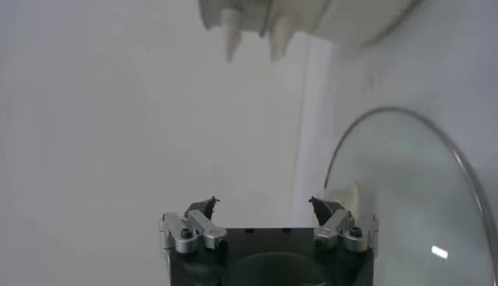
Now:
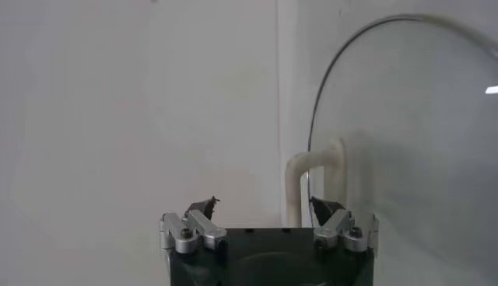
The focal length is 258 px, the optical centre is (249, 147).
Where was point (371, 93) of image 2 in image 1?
[381, 145]
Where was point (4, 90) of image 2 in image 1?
[76, 100]
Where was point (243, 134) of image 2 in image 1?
[265, 160]
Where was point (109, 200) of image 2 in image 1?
[143, 203]
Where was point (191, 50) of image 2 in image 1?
[231, 85]
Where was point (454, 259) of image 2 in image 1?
[429, 266]
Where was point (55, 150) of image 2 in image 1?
[106, 154]
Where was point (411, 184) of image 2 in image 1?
[404, 214]
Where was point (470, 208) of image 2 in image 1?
[440, 231]
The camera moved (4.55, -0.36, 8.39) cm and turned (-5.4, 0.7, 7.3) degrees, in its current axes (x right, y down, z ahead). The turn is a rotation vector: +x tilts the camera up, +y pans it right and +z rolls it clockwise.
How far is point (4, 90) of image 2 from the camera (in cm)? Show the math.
Same point in image 1: (76, 100)
Lens distortion: small
With the camera's turn undone = (76, 100) rotated by (5.4, -0.7, -7.3) degrees = (62, 97)
Shift in x = 62 - 4 = 58 px
Pixels from centre = 62 - 249 = -187 px
Depth = (focal length · move right - pixels from centre · move ahead) / shift = (258 · 4.55 - (-187) · 8.39) / 58 = (1173.9 - (-1568.93)) / 58 = 2742.83 / 58 = 47.3 cm
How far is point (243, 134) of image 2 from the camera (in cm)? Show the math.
Same point in image 1: (265, 160)
Lens distortion: small
With the camera's turn undone = (265, 160) rotated by (5.4, -0.7, -7.3) degrees = (262, 134)
Shift in x = 262 - 243 = 19 px
Pixels from centre = 262 - 249 = 13 px
Depth = (focal length · move right - pixels from centre · move ahead) / shift = (258 · 4.55 - 13 · 8.39) / 19 = (1173.9 - 109.07) / 19 = 1064.83 / 19 = 56.0 cm
